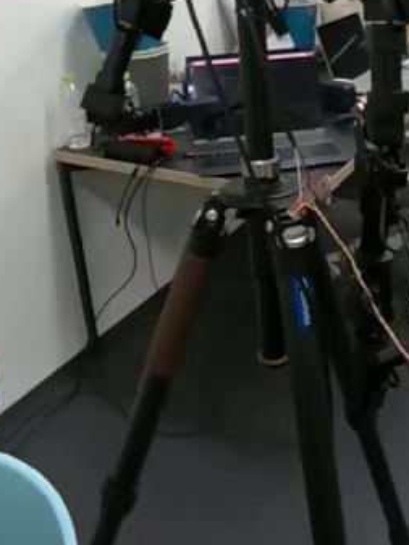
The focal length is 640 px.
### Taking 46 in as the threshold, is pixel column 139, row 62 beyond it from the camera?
yes

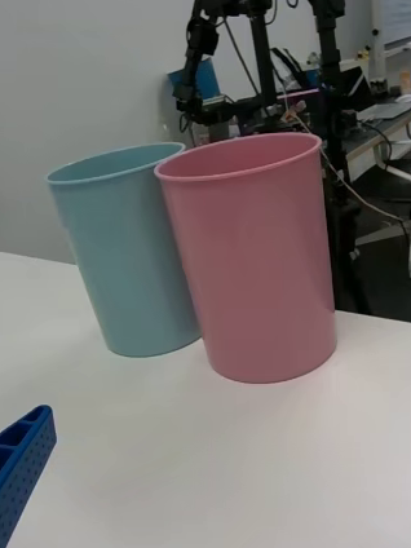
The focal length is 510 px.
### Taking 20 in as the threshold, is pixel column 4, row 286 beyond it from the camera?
yes

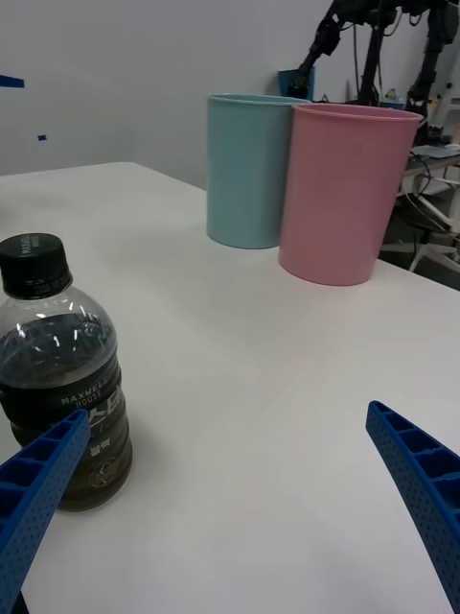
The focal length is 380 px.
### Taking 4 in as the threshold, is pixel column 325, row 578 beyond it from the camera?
yes

